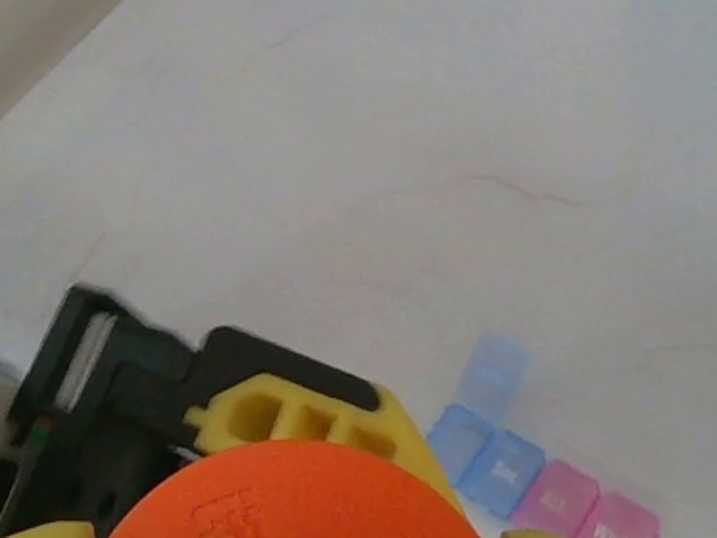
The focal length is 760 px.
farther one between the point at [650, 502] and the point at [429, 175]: The point at [429, 175].
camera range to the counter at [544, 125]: 50.4 cm.
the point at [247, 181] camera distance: 54.4 cm.
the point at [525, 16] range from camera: 55.6 cm.
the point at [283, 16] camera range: 62.4 cm.
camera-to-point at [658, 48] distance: 51.3 cm.
